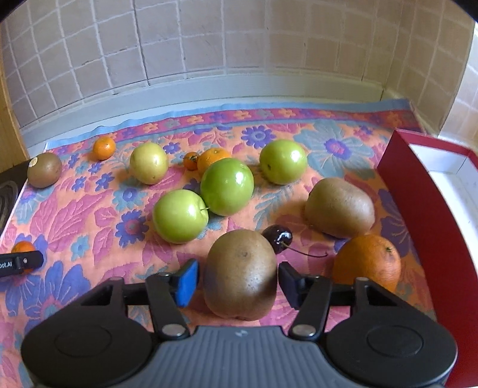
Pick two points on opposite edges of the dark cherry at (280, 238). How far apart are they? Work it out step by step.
Real span ≈ 2.3 cm
Edges: (271, 225), (286, 247)
Apparent span = sqrt((286 - 271)^2 + (247 - 225)^2) = 27 px
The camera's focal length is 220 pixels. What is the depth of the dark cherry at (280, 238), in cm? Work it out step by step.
Depth = focal length * real span / apparent span = 220 * 2.3 / 27 = 18.7 cm
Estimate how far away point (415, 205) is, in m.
0.19
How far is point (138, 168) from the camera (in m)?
0.22
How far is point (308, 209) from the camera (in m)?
0.20
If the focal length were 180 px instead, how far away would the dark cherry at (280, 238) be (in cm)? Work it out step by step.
Depth = focal length * real span / apparent span = 180 * 2.3 / 27 = 15.3 cm
